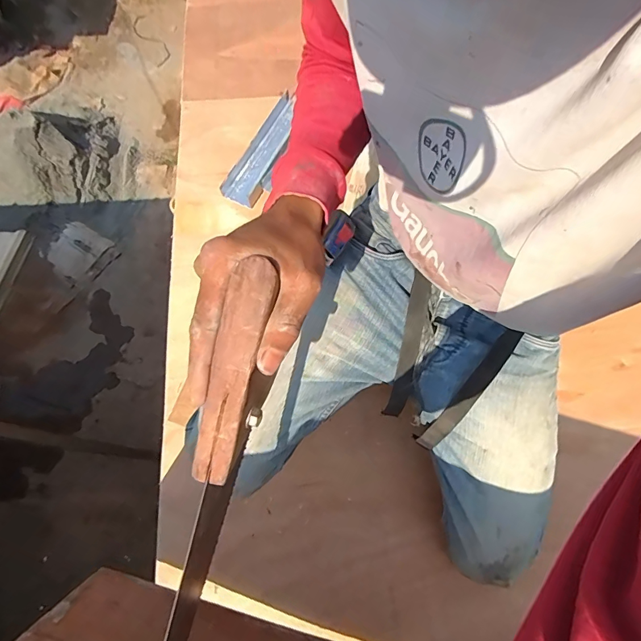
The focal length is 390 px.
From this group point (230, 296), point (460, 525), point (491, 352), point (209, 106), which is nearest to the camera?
point (230, 296)

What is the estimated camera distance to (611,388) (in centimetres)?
73.7

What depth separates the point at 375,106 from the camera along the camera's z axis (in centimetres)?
31.5

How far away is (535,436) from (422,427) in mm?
140

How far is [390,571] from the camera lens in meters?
0.628

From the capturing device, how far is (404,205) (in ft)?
1.349

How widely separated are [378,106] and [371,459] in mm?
566

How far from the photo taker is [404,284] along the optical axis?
50.4 cm

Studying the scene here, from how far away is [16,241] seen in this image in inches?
64.60

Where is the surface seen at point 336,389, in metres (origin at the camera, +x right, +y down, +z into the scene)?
(0.021, 0.088, 0.502)

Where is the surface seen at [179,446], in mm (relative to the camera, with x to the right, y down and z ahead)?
(-249, 222, 695)

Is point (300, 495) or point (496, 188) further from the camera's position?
point (300, 495)

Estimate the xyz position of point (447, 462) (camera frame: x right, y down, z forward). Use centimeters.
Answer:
(17.5, 19.7, 54.5)

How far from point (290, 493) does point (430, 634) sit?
0.944 ft

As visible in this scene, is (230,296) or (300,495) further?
(300,495)

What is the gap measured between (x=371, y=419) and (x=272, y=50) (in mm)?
966

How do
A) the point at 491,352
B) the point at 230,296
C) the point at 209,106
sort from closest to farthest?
1. the point at 230,296
2. the point at 491,352
3. the point at 209,106

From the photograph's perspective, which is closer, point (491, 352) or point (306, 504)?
point (491, 352)

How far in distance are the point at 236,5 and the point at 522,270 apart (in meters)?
1.287

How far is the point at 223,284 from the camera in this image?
0.244 m

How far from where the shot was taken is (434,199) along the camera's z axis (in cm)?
32.1

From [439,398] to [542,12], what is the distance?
0.410 metres

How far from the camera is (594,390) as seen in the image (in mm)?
754
